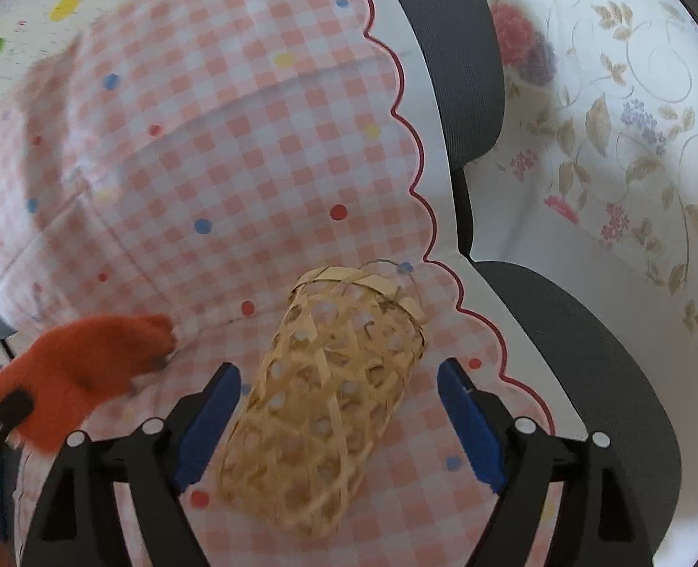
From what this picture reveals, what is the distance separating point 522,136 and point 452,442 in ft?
1.527

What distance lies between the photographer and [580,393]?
0.487 ft

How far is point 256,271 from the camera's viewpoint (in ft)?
0.885

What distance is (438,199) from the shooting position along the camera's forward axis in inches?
10.09

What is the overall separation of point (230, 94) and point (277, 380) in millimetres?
200

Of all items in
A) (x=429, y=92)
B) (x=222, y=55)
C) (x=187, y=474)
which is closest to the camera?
(x=187, y=474)

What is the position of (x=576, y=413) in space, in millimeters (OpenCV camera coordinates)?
(151, 84, 140)

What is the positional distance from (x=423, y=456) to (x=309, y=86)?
0.264 metres

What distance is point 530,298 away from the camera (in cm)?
22.1

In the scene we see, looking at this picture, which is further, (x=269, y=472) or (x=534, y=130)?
(x=534, y=130)

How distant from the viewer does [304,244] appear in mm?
265

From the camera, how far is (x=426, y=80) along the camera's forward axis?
0.635 feet

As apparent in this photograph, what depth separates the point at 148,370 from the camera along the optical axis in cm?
21.9

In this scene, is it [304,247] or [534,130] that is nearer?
[304,247]

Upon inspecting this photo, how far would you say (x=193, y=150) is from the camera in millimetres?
191

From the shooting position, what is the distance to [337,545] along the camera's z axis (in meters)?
0.118

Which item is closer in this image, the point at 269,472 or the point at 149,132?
the point at 269,472

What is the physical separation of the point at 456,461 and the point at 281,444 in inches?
4.24

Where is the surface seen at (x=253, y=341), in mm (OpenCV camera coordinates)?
(-83, 50, 248)

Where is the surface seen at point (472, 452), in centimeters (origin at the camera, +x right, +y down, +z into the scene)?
(3.9, 5.2, 7.6)

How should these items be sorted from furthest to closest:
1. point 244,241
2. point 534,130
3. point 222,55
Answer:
point 534,130 → point 244,241 → point 222,55

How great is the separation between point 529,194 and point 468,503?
18.99 inches

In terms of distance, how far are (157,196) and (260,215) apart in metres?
0.092
